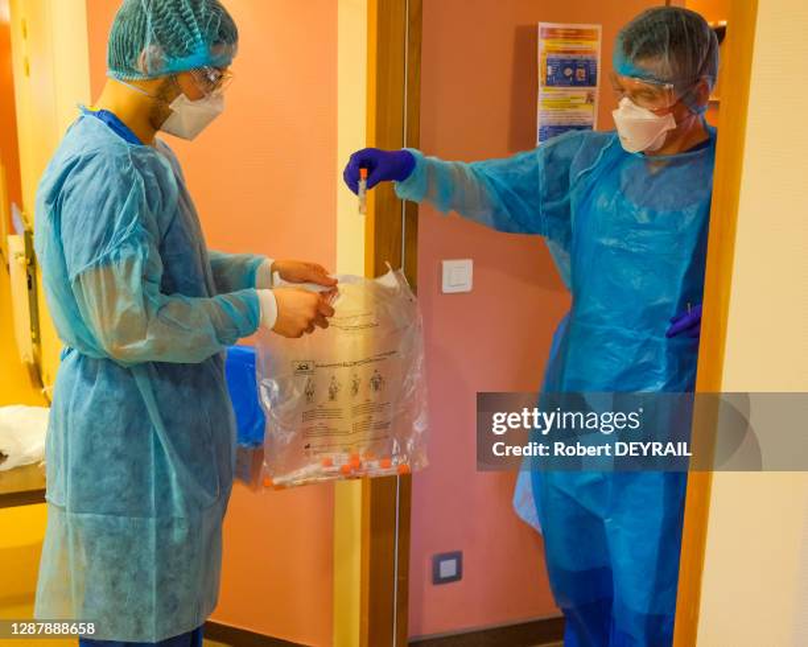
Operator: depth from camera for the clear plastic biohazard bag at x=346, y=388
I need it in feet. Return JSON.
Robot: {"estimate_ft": 8.5}
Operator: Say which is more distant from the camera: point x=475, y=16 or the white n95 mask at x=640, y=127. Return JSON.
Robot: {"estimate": "point x=475, y=16"}
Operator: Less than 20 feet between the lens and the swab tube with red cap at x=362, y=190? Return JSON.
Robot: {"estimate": true}
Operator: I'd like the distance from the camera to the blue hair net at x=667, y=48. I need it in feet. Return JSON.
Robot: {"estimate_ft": 7.8}
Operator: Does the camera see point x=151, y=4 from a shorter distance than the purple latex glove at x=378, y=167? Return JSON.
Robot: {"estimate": true}
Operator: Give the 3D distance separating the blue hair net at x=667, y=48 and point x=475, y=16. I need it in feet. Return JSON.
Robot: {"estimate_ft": 1.8}
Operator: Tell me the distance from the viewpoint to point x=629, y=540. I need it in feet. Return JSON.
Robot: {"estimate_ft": 8.2}
